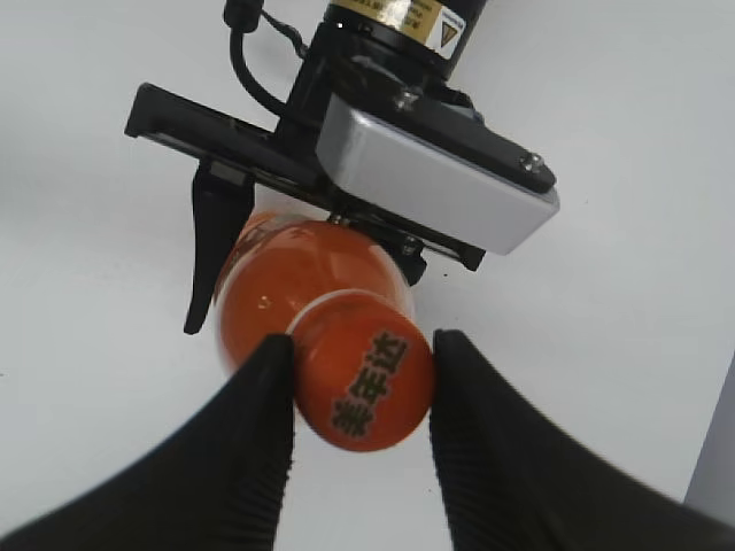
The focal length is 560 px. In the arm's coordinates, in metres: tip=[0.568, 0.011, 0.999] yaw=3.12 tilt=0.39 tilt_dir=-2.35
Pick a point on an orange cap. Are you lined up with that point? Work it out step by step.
Orange cap: at (365, 385)
Going straight down, the gripper lands at: (364, 373)
Offset right in the picture ≈ -0.003 m
Offset up in the picture ≈ 0.001 m
Picture right, in the arm's axes = (cos(yaw), sin(yaw)) = (cos(3.12), sin(3.12)) = (-1.000, 0.022)
Picture up, in the arm's axes = (-sin(yaw), cos(yaw)) = (-0.022, -1.000)
Move = offset right * picture right + offset up * picture up = -0.003 * (-1.000, 0.022) + 0.001 * (-0.022, -1.000) = (0.003, -0.001) m
New position = tip + move = (0.568, 0.011) + (0.003, -0.001) = (0.571, 0.010) m
Distance to move = sqrt(0.003^2 + (-0.001)^2) = 0.003 m
Lined up (within 0.02 m)? 0.003 < 0.02, so yes
